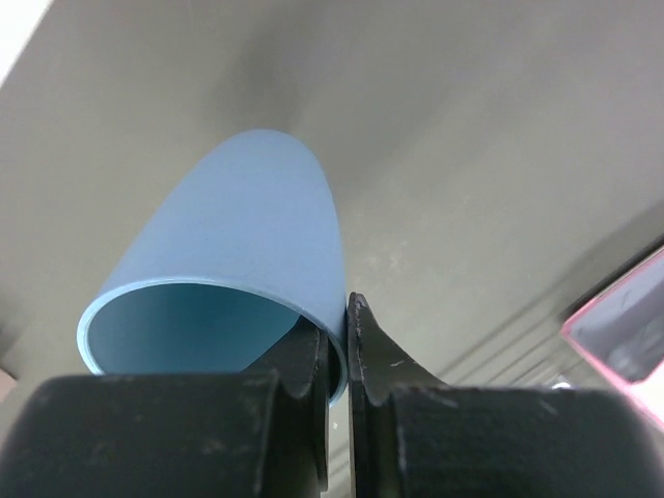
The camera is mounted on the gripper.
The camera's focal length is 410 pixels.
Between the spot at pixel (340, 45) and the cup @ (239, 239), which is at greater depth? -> The spot at pixel (340, 45).
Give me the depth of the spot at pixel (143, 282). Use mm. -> Approx. 97 mm.
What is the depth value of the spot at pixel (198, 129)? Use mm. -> Approx. 221 mm.
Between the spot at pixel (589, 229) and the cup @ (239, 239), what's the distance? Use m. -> Approx. 0.256 m.
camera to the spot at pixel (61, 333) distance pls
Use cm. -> Approx. 27.6 cm.
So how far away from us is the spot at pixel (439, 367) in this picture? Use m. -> Approx. 0.322 m.
